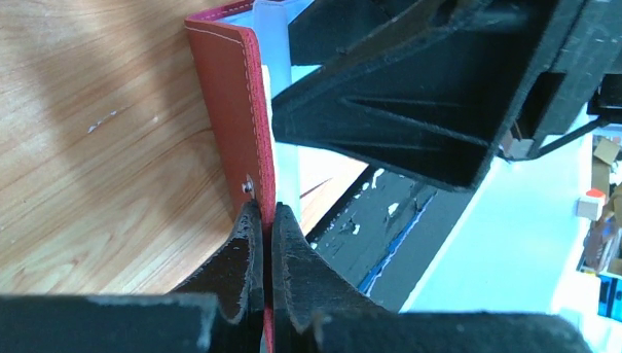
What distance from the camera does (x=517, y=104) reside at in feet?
0.415

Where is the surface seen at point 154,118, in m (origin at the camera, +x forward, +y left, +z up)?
(0.169, 0.062, 0.023)

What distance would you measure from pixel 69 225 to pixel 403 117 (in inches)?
4.78

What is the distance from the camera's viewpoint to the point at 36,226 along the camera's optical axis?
14.3cm

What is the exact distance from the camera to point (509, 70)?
12.4cm

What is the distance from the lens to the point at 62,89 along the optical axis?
14.2 centimetres

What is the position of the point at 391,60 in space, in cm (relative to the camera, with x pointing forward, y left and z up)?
(12.9, -2.3, 3.3)

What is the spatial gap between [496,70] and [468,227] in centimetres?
32.3

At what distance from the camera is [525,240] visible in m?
0.579

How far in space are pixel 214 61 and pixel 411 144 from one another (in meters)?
0.076

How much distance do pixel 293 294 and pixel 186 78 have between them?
0.126 m

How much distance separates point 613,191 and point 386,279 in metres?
4.336

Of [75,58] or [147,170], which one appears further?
[147,170]

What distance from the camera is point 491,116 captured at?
0.443ft

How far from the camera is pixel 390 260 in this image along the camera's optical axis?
0.325 m

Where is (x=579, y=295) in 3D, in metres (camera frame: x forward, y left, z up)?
(3.613, -2.055, -0.916)

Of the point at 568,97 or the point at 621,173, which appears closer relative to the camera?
the point at 568,97

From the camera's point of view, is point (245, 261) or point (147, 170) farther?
point (147, 170)

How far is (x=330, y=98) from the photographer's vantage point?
0.488 feet

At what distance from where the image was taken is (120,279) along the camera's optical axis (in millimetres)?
171

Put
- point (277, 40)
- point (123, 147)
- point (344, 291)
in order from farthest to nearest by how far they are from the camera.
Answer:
point (277, 40)
point (123, 147)
point (344, 291)

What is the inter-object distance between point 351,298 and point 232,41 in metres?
0.087

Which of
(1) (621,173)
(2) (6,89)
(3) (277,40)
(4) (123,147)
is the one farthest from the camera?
(1) (621,173)
